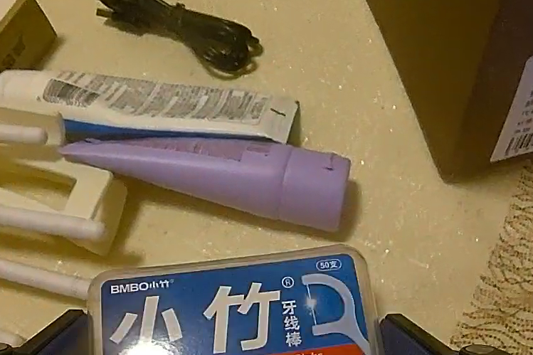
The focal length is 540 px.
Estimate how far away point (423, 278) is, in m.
0.193
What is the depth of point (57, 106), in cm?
22.1
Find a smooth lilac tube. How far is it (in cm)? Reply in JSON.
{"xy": [262, 178], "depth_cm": 19.2}
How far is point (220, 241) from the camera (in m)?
0.212
